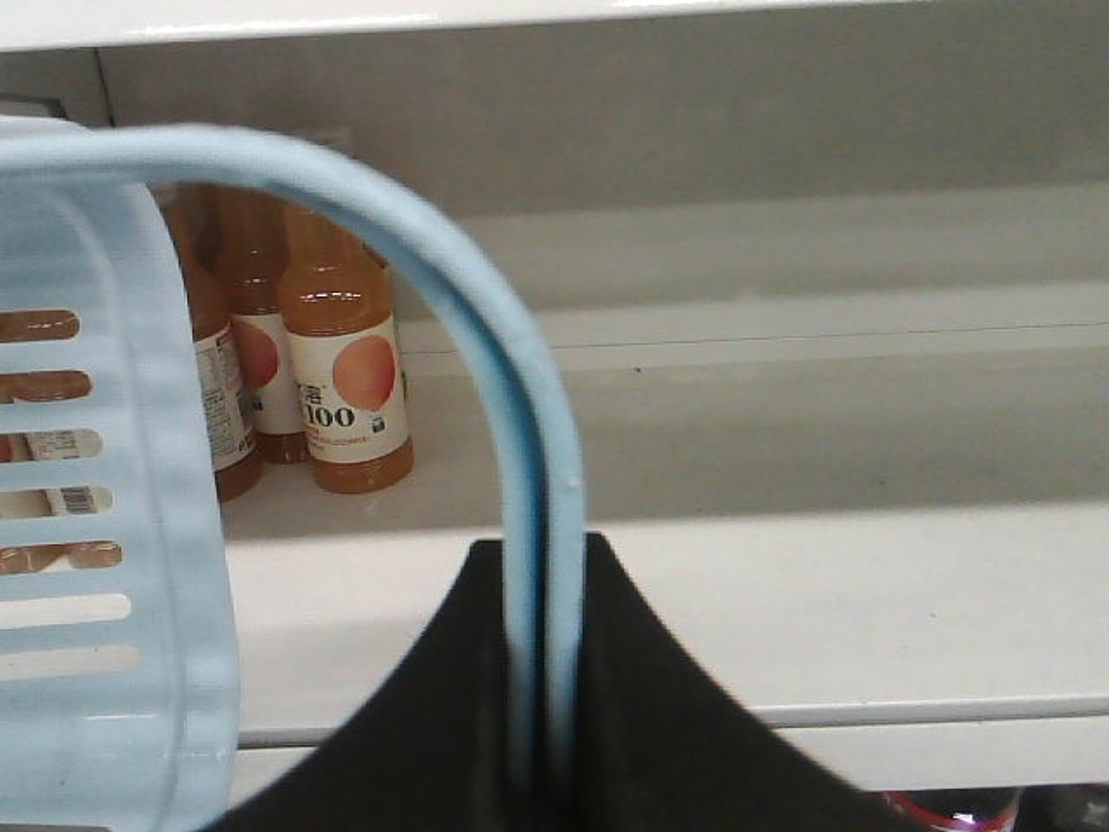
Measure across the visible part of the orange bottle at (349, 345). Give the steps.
Physical size ≈ 5.7 cm
Edge pixels: (291, 353), (394, 339)
Apparent size = √((394 − 291)² + (353 − 339)²) = 104 px
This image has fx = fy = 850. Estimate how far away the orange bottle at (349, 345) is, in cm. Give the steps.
Depth = focal length × physical size / apparent size = 850 × 5.7 / 104 = 46.6 cm
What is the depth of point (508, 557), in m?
0.10
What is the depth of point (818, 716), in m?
0.35
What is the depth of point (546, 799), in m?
0.10
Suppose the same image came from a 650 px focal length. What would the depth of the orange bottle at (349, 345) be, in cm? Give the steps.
Depth = focal length × physical size / apparent size = 650 × 5.7 / 104 = 35.6 cm
